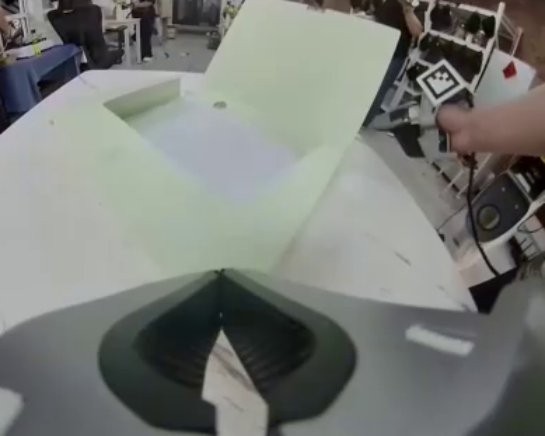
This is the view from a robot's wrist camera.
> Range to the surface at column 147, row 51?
245.5 cm
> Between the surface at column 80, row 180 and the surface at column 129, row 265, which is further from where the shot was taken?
the surface at column 80, row 180
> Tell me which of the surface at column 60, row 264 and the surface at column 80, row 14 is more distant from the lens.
the surface at column 80, row 14
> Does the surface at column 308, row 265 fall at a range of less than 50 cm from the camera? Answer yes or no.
yes
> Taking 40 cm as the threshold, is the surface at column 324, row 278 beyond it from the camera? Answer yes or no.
no
